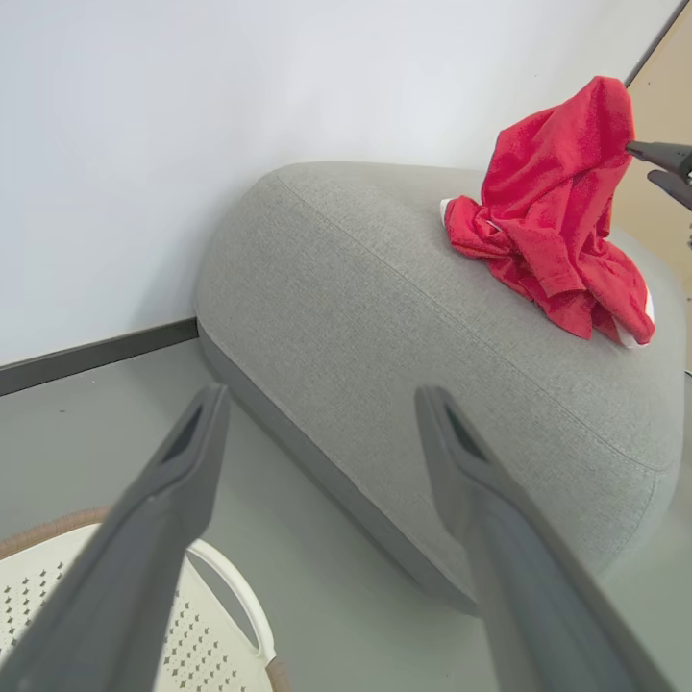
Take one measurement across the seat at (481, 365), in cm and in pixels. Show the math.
True size ~ 50.4 cm
Opposite edges: (281, 168), (649, 530)
Size in pixels = sqrt((649 - 281)**2 + (530 - 168)**2) = 516 px
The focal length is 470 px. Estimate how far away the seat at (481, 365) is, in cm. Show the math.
Distance from the camera = focal length * true size / size in pixels = 470 * 50.4 / 516 = 45.9 cm
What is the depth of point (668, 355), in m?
0.54
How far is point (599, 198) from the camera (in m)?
0.41
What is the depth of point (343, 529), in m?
0.58
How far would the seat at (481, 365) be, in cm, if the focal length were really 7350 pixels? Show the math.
Distance from the camera = focal length * true size / size in pixels = 7350 * 50.4 / 516 = 717.9 cm
